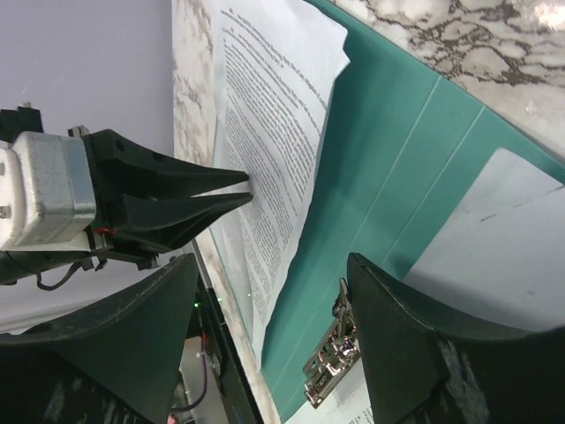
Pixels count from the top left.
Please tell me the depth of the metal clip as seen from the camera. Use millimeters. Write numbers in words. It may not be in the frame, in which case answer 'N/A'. One hundred seventy-nine millimetres.
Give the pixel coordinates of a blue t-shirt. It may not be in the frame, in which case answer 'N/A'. N/A
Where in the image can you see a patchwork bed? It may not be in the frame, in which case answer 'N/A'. N/A
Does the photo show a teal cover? Yep.
